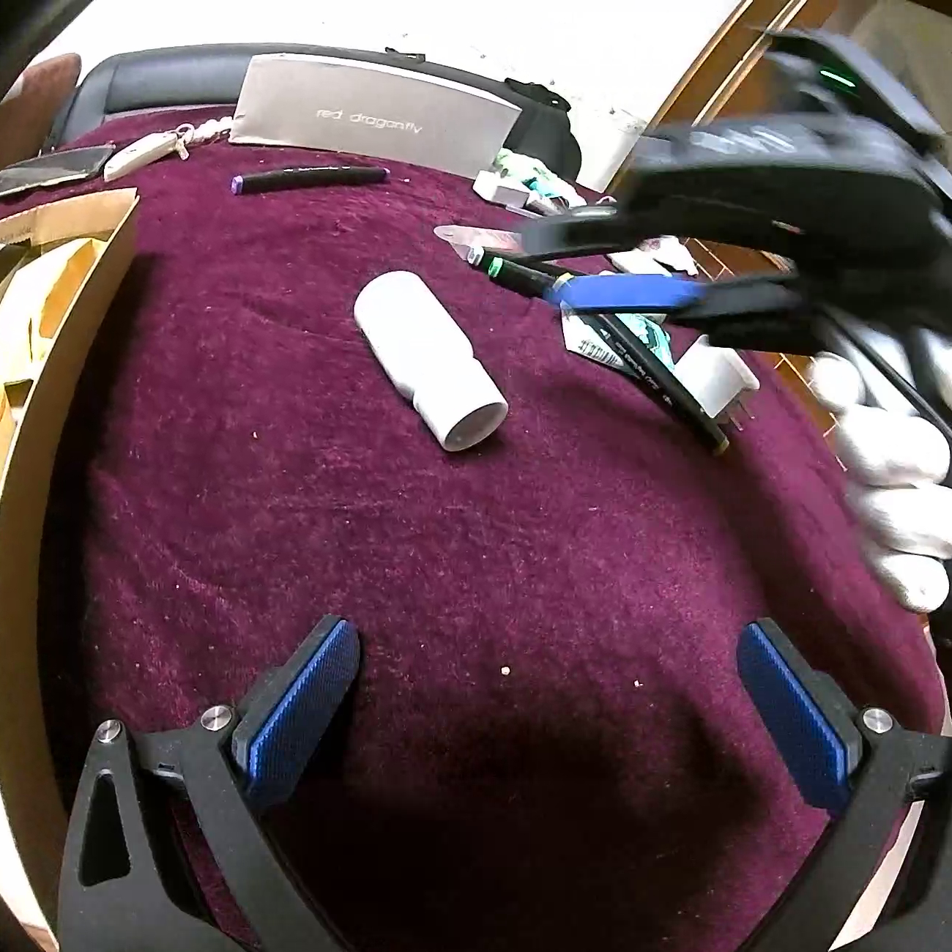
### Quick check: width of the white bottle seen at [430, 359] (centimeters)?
around 3 centimeters

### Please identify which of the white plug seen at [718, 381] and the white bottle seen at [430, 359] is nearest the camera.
the white bottle

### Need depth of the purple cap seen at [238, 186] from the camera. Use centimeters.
around 20 centimeters

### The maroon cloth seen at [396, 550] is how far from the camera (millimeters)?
around 133 millimeters

